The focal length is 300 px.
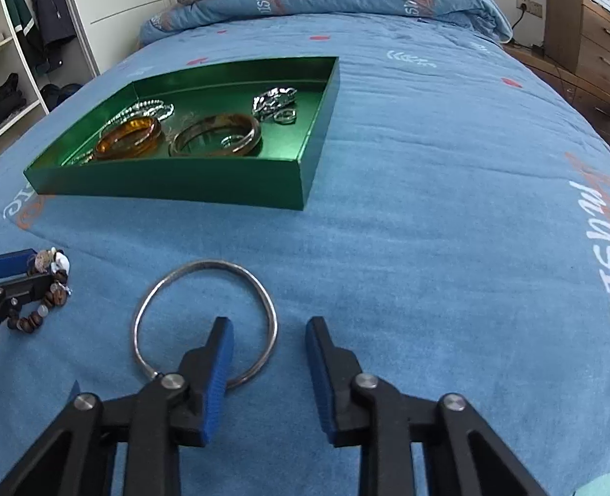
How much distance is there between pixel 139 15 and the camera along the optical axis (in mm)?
1110

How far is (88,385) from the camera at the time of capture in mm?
105

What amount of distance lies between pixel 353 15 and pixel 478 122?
84.2cm

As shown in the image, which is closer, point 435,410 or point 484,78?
point 435,410

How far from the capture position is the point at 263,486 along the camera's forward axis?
0.083 meters

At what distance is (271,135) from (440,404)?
22.0cm

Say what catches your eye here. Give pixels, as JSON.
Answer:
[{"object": "silver bangle", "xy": [197, 265]}]

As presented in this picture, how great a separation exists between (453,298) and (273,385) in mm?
90

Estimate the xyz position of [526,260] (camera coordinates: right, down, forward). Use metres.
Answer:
(0.128, 0.007, 0.136)

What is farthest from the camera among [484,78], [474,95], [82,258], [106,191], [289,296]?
[484,78]

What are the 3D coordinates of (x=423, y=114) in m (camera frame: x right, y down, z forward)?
(0.116, -0.126, 0.248)

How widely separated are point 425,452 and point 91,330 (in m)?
0.160

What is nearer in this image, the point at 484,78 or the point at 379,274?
the point at 379,274

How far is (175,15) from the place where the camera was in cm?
90.2

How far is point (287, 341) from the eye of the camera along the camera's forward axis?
12.1cm

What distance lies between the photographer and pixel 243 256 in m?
0.151

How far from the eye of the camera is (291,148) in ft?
0.704

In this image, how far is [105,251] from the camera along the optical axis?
0.160m
